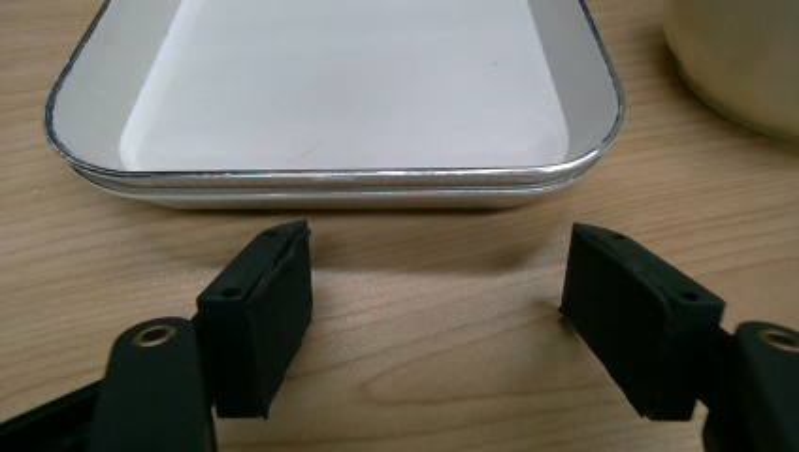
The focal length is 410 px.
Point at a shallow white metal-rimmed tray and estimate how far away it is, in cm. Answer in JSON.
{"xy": [281, 104], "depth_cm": 13.6}
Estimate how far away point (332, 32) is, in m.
0.154
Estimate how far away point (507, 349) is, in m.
0.101
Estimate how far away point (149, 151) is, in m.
0.125
